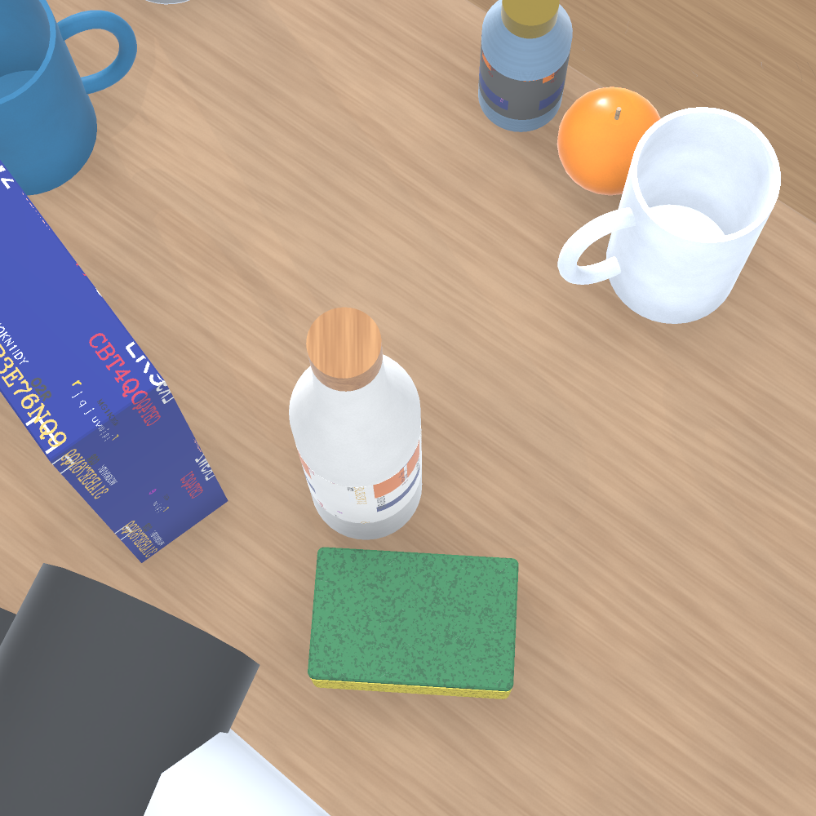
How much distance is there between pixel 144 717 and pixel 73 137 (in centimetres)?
57.5

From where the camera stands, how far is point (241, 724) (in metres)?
0.80

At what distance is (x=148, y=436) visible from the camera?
67.5 centimetres

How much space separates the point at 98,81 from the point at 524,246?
259 mm

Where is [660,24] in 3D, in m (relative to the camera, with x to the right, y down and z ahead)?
(0.234, -0.355, 1.431)

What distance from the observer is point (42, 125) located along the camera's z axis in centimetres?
82.7

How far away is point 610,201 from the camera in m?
0.88

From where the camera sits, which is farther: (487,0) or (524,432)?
(487,0)

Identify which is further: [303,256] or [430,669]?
[303,256]

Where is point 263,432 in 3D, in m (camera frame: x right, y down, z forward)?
(-0.079, 0.013, 0.845)

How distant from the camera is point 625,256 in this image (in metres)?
0.82

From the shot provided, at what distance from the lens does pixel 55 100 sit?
0.82 meters

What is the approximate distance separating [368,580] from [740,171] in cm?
28.7

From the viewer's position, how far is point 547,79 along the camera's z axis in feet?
2.76

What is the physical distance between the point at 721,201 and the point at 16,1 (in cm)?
39.7

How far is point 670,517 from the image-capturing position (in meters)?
0.83

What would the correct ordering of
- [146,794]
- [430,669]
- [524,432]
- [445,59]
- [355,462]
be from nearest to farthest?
[146,794]
[355,462]
[430,669]
[524,432]
[445,59]
